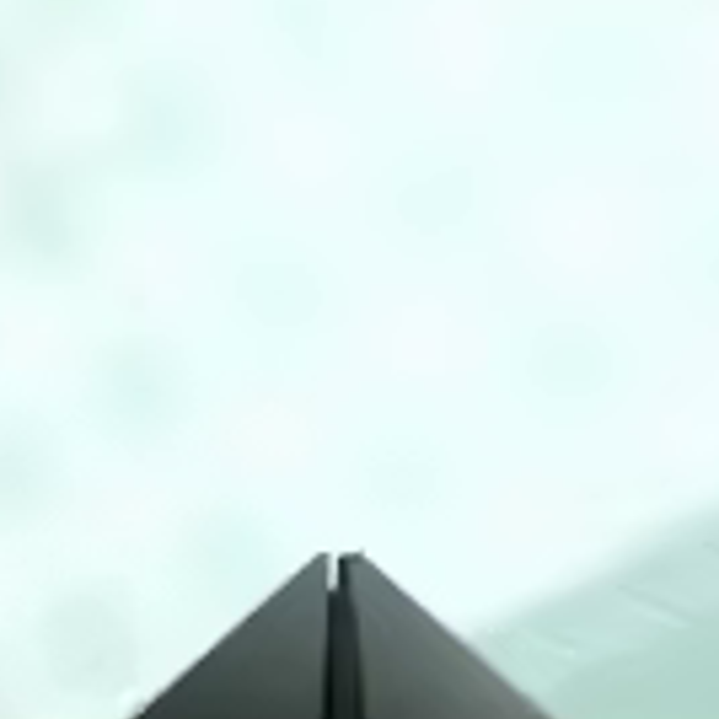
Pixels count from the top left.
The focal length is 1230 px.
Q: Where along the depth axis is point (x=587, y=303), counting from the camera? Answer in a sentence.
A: The depth is 0.466m.
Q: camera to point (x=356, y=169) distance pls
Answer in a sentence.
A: Point (x=356, y=169) sits about 0.494m away.
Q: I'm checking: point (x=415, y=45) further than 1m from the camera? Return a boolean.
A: false
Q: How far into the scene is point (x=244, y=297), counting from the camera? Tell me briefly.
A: Estimated at 0.506m.
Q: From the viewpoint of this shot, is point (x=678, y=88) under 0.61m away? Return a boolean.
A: true
